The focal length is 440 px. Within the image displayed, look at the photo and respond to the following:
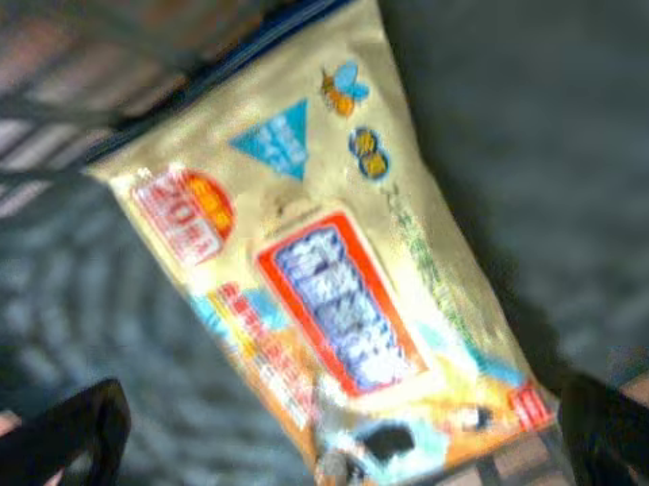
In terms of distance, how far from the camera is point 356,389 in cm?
20.1

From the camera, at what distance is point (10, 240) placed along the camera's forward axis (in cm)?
21.4

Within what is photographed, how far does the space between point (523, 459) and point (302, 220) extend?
0.544ft

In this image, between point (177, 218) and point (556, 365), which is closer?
point (177, 218)

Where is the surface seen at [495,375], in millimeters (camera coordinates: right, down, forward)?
(78, 60, 194)

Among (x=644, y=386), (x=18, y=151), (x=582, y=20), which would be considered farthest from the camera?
(x=644, y=386)

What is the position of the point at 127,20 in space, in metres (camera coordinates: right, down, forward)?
(-0.053, -0.060, 0.120)

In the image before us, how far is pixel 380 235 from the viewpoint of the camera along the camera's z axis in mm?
175

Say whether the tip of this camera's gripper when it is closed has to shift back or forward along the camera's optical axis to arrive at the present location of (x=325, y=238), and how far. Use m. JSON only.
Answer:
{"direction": "forward", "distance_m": 0.082}

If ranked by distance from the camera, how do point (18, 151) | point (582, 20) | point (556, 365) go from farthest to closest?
point (556, 365), point (582, 20), point (18, 151)

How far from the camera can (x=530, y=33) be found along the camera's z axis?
0.18m

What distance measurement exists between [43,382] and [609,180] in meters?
0.30

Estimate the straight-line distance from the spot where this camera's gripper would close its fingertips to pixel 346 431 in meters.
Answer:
0.13

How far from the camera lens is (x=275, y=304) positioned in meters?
0.19

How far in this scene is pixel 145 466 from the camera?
255 millimetres

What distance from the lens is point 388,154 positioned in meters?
0.17

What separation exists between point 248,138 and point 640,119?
17.1cm

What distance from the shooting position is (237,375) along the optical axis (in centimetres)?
23.5

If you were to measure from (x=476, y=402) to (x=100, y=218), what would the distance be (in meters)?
0.20

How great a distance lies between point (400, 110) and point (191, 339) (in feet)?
0.51

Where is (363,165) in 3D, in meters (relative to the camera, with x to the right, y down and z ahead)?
(0.015, -0.030, 0.167)

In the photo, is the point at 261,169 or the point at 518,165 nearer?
the point at 261,169

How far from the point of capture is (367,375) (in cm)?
19.8

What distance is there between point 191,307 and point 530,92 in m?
0.19

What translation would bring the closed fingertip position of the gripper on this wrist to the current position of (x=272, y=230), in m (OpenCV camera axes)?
(-0.025, -0.039, 0.083)

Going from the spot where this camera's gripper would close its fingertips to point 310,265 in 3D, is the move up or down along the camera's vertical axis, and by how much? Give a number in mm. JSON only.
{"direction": "up", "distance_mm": 25}
